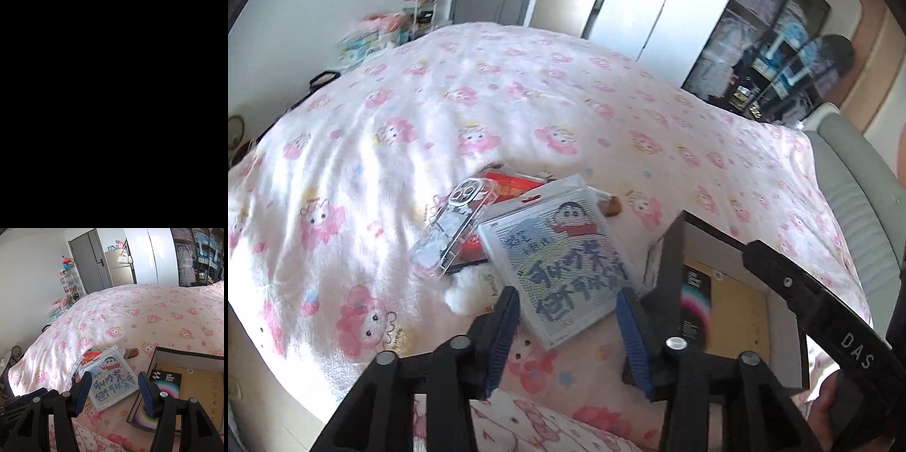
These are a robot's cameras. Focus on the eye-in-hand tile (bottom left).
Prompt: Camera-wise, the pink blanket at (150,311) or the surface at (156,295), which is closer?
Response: The pink blanket at (150,311) is closer to the camera.

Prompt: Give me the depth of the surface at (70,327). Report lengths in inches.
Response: Depth: 28.2 inches.

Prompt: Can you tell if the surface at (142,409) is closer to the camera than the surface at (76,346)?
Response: yes

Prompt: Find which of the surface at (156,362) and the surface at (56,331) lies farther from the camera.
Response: Looks like the surface at (56,331).

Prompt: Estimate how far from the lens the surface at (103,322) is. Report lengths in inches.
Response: Roughly 25.7 inches from the viewpoint.

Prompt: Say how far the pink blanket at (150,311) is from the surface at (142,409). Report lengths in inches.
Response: They're about 22.4 inches apart.

